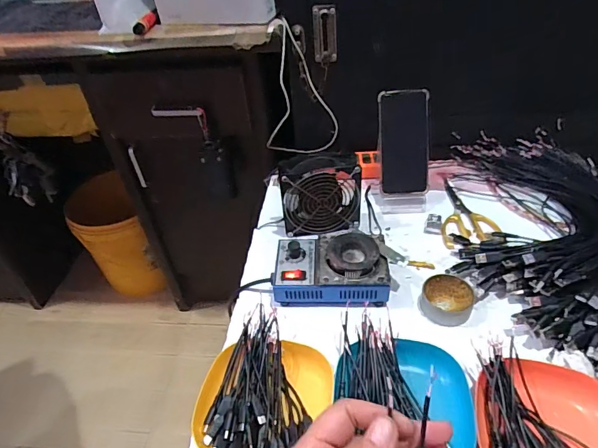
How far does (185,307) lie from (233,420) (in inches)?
31.68

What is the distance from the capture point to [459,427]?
42.2 cm

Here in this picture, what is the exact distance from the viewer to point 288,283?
1.800 feet

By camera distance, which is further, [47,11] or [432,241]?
[47,11]

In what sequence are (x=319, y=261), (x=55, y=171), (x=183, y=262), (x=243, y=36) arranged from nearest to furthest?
(x=319, y=261), (x=243, y=36), (x=55, y=171), (x=183, y=262)

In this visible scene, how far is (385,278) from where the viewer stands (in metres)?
0.537

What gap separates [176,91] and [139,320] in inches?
27.12

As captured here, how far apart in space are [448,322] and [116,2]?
669 millimetres

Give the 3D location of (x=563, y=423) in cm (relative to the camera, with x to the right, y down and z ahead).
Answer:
(26.8, 20.2, 42.8)

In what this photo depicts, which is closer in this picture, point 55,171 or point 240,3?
point 240,3

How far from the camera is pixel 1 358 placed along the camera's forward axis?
1119 mm

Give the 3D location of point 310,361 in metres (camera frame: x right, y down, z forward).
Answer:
(0.013, 0.158, 0.484)

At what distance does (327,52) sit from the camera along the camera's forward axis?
2.247ft

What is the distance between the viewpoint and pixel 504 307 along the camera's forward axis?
0.542 metres

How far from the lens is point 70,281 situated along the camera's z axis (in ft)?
4.450

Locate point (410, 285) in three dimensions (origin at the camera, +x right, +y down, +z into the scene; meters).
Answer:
(0.153, 0.084, 0.580)

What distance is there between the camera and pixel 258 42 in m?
0.630

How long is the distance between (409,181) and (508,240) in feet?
0.570

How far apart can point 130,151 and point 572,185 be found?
0.810 meters

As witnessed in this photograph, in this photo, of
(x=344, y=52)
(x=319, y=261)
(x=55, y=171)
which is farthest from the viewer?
(x=55, y=171)

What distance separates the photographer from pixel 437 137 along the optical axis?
0.771 meters

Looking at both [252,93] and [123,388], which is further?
[123,388]

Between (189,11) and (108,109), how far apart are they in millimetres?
296
